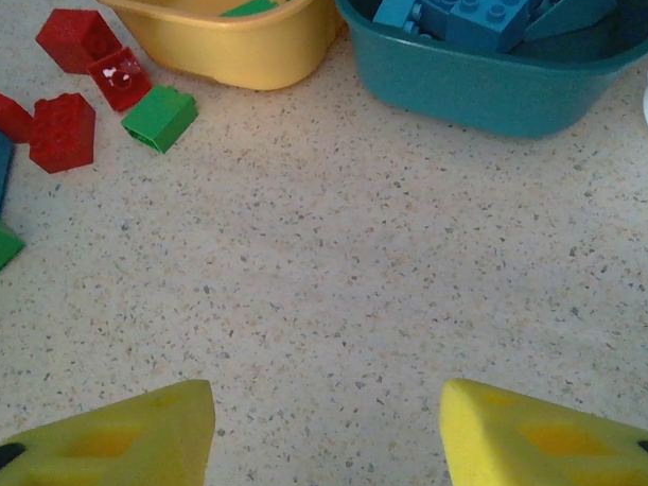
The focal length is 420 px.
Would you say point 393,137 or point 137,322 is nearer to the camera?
point 137,322

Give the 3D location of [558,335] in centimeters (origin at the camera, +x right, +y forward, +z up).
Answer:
(11.2, 19.8, -4.4)

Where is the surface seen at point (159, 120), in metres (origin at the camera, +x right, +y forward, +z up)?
(-0.106, 0.266, 0.079)

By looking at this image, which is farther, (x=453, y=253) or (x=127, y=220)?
(x=127, y=220)

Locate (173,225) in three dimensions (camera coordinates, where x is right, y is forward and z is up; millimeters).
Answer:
(-91, 250, 11)

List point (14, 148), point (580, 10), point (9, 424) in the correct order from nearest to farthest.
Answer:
point (9, 424)
point (580, 10)
point (14, 148)

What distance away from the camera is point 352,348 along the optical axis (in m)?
0.207

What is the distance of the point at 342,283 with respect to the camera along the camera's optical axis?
0.728ft

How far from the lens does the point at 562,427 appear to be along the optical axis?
70 mm

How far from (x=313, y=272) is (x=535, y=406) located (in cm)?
15.9

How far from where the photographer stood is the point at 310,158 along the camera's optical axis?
0.258 m

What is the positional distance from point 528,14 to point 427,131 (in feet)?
0.294

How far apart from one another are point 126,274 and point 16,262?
7.7cm

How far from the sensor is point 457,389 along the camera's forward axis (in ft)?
0.273

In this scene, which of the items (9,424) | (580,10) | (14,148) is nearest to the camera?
(9,424)

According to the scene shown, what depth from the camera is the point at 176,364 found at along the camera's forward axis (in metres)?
0.215

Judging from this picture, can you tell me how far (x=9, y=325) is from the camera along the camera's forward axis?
0.774 feet

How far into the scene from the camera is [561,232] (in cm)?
21.9

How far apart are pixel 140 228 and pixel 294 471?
0.536 ft

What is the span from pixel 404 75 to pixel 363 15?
6.0cm

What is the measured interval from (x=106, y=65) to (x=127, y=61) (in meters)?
0.014

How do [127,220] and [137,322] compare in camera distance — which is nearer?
[137,322]

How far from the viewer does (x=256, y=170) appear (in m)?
0.259
